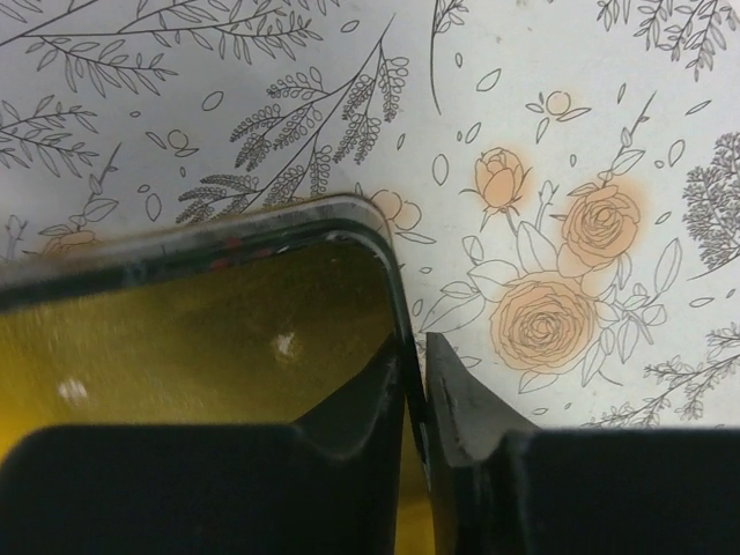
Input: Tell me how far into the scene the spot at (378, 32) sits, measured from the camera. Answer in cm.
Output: 14.9 centimetres
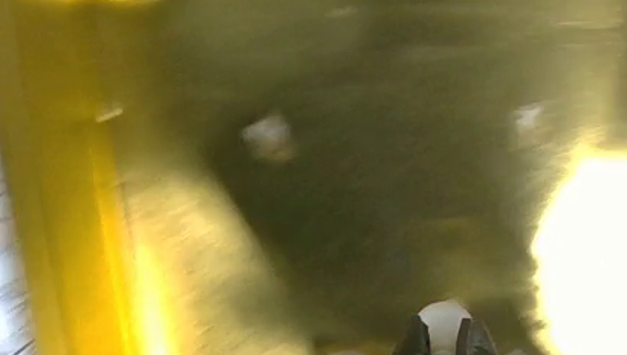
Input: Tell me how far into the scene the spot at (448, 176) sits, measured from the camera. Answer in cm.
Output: 19.4 centimetres
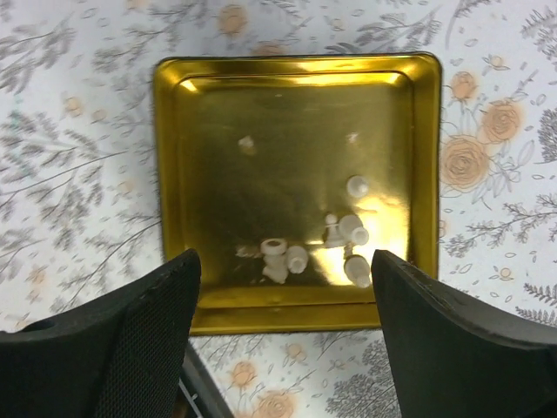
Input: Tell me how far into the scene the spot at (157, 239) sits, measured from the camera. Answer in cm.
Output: 28.2 centimetres
